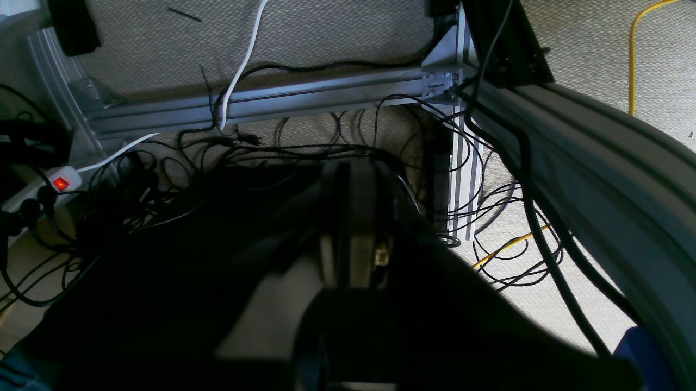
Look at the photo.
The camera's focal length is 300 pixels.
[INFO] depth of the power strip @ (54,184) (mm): 549
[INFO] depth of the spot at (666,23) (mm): 521
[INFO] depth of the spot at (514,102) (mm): 290
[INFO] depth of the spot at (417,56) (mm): 553
